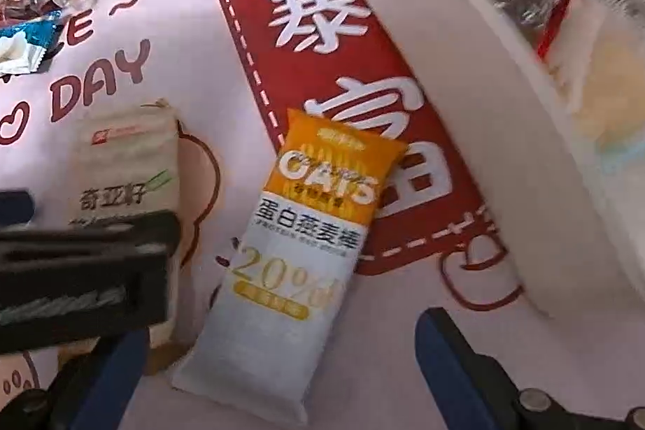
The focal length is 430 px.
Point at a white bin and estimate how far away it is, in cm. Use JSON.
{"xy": [428, 10], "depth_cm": 13.8}
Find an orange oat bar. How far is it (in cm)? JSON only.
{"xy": [302, 235], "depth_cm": 15.5}
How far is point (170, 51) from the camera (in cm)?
22.3
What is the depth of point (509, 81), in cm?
10.3
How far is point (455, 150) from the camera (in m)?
0.177
